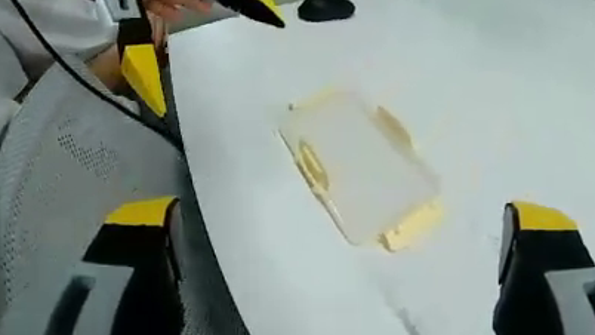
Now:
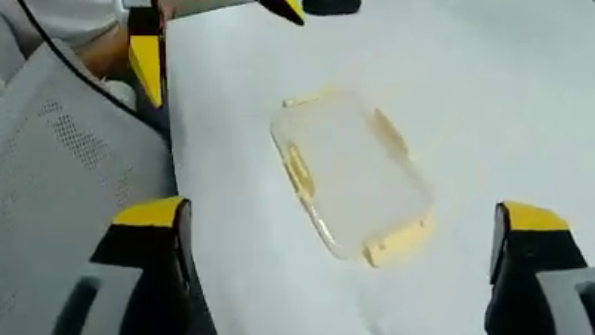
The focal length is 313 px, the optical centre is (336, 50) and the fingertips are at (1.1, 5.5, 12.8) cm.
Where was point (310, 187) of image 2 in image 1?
[324, 182]
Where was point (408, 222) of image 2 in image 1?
[418, 206]
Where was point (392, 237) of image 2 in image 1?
[405, 222]
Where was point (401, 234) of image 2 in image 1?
[413, 218]
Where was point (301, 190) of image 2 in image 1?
[315, 185]
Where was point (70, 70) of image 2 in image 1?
[85, 87]
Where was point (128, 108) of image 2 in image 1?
[143, 120]
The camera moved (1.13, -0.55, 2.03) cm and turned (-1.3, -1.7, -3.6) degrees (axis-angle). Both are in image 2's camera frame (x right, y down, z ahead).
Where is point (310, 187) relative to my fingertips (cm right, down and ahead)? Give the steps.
Same point in image 1: (324, 182)
Lens distortion: too large to triangulate
Estimated depth ≈ 23.9 cm
Right of the camera ≈ -2.1 cm
Down from the camera ≈ 11.2 cm
Offset = (right, down, depth) − fingertips = (-2.1, 11.2, 23.9) − (1.1, 5.5, 12.8) = (-3.2, 5.7, 11.1) cm
Between the fingers? no
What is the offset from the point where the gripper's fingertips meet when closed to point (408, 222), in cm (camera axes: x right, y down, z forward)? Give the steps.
Same point in image 1: (418, 206)
Lens distortion: too large to triangulate
Estimated depth ≈ 23.9 cm
Right of the camera ≈ 6.3 cm
Down from the camera ≈ 15.0 cm
Offset = (right, down, depth) − fingertips = (6.3, 15.0, 23.9) − (1.1, 5.5, 12.8) = (5.2, 9.5, 11.1) cm
Between the fingers? no
